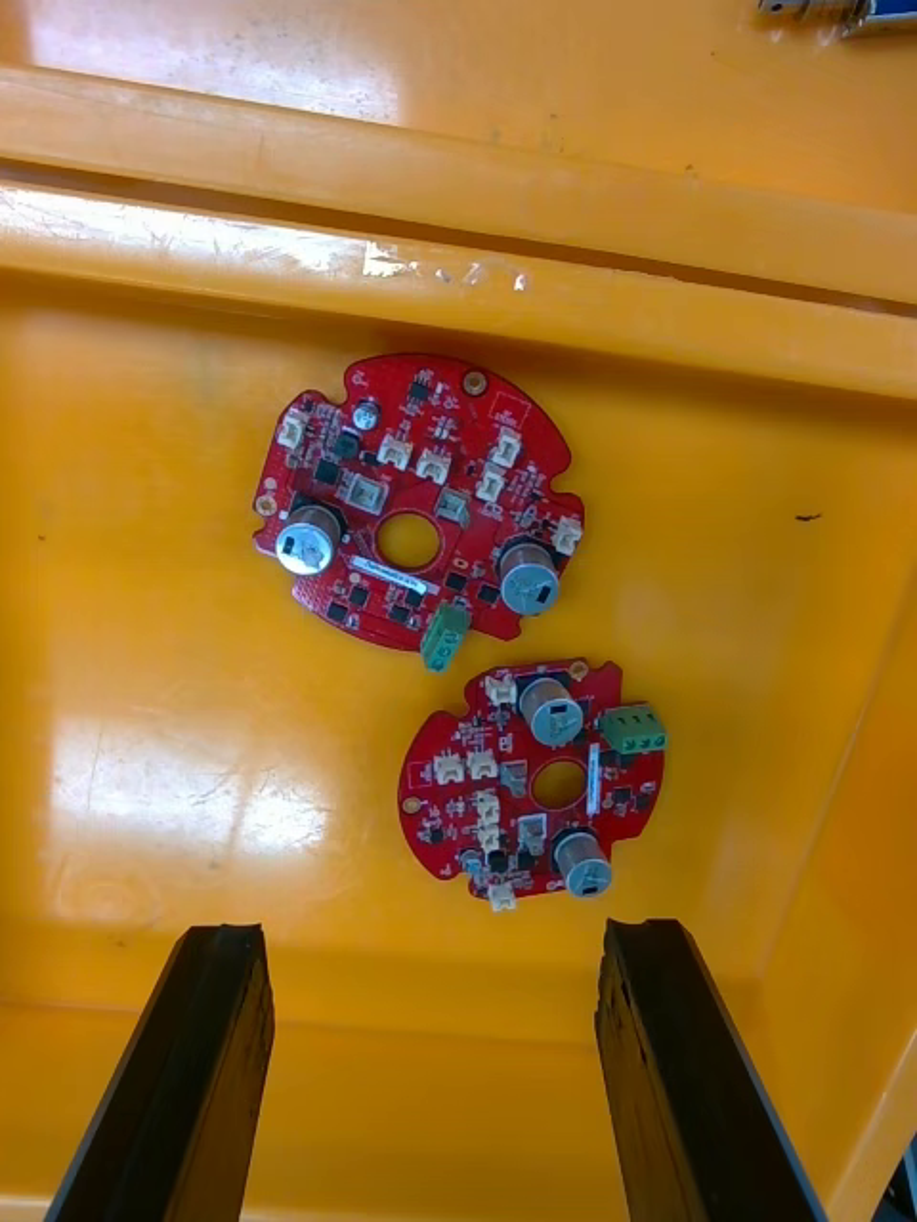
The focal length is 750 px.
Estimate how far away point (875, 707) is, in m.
0.247
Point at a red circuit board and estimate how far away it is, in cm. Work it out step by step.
Pixel: (449, 422)
Edges: (273, 438), (564, 565)
Size in pixels = sqrt((564 - 273)**2 + (565 - 438)**2) = 318 px
True size ~ 9.1 cm
Distance = focal length * true size / size in pixels = 750 * 9.1 / 318 = 21.5 cm
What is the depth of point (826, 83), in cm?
18.8
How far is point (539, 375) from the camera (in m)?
0.210
